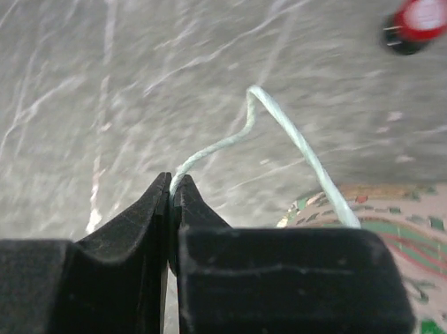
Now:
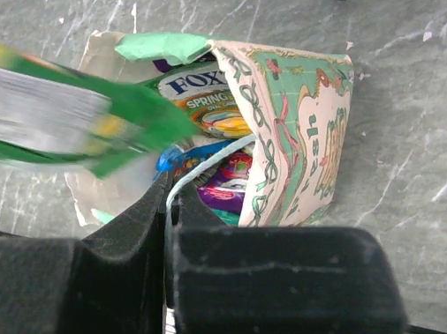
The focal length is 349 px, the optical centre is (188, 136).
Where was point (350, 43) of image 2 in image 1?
[395, 114]
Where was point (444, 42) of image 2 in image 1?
out of view
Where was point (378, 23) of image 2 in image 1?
[438, 97]
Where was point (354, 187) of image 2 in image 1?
hidden
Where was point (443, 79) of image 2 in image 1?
out of view
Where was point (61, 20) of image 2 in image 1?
out of view
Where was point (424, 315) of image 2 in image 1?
out of view
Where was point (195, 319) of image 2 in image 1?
on the gripper
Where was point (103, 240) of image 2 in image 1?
on the gripper
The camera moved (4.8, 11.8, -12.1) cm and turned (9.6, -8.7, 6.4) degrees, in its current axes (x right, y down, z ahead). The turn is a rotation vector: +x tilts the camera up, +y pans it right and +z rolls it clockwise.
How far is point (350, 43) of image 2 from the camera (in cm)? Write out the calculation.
Same point in image 1: (395, 114)
Lens distortion: small
Corrected for the turn = (395, 114) rotated by (-9.6, 8.7, -6.4) degrees = (473, 145)
Disparity in x = 473 − 350 = 123 px
Pixels from centre = 473 − 188 = 285 px
Depth = (focal length × move right − pixels from centre × move ahead) ÷ disparity = (349 × 4.8 − 285 × (-12.1)) ÷ 123 = (1675.2 − (-3448.5)) ÷ 123 = 5123.7 ÷ 123 = 41.7 cm
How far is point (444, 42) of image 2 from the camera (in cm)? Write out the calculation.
Same point in image 1: out of view, so can't triangulate
Depth ≈ 36.6 cm
